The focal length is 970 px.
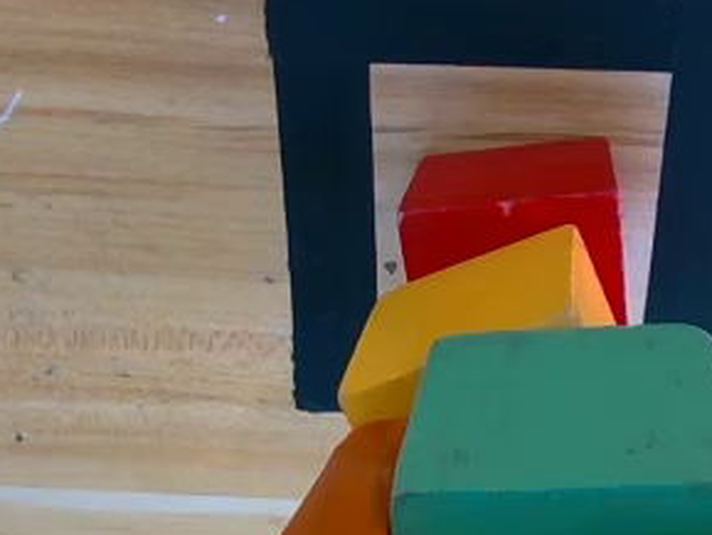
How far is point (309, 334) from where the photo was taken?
0.233m

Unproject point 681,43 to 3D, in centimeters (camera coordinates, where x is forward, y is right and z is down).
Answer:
(19.5, 6.6, -4.6)

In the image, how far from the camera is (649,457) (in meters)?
0.105

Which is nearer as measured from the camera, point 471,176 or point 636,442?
point 636,442

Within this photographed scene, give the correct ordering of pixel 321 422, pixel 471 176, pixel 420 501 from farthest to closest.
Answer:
pixel 321 422 → pixel 471 176 → pixel 420 501

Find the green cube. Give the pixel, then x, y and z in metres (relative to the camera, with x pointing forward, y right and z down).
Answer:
[577,514], at (0.104, 0.025, 0.027)

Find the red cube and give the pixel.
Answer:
[503,196]

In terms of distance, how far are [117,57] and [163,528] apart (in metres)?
0.120

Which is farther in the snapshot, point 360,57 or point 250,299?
point 250,299

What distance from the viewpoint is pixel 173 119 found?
8.66 inches

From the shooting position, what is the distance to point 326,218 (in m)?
0.222

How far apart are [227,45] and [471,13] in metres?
0.050

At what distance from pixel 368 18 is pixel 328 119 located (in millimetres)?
22

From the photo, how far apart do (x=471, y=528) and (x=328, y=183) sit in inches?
4.85

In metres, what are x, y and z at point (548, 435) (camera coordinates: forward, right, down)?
(0.111, 0.022, 0.020)

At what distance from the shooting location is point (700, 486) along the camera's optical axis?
10.0 cm

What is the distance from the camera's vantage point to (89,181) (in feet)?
0.749

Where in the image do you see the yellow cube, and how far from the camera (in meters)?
(457, 321), 0.141 meters

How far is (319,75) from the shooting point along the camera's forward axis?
21.1 centimetres

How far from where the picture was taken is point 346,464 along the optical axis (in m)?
0.122
